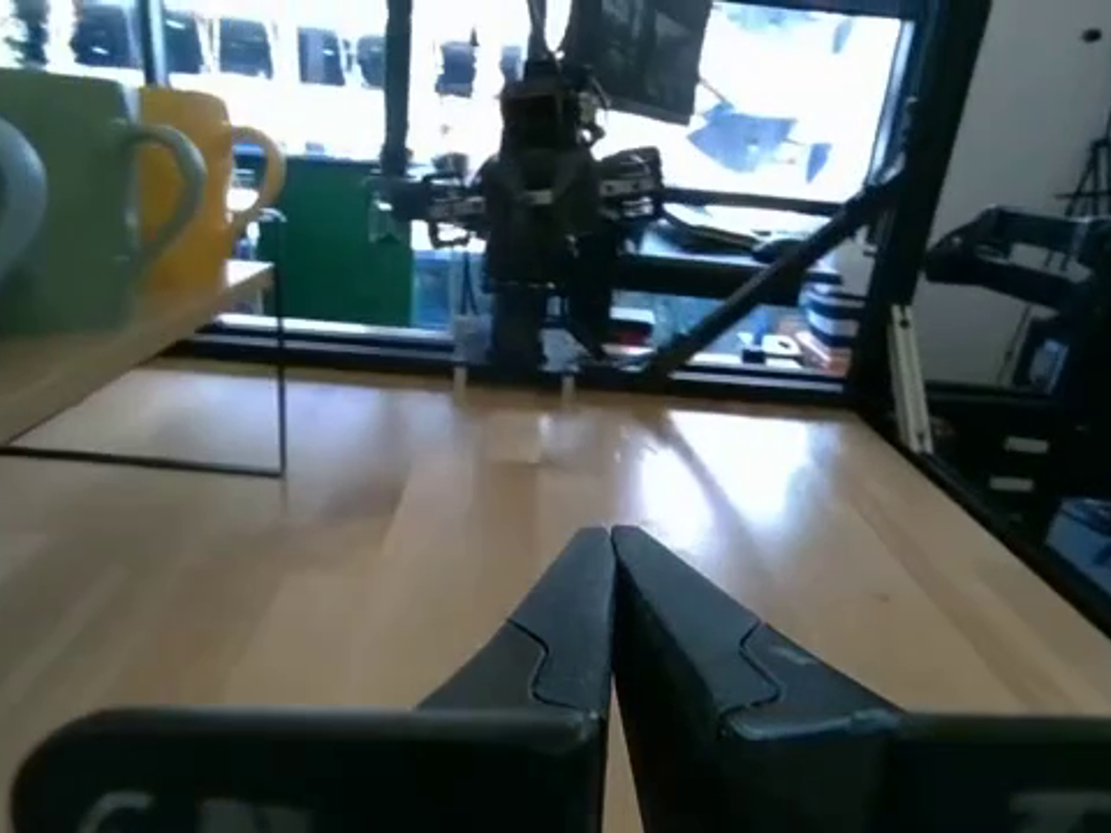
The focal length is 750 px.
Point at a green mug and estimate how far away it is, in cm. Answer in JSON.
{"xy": [68, 292], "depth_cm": 29.2}
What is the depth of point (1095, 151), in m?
3.236
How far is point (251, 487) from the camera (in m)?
0.509
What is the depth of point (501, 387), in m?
0.752
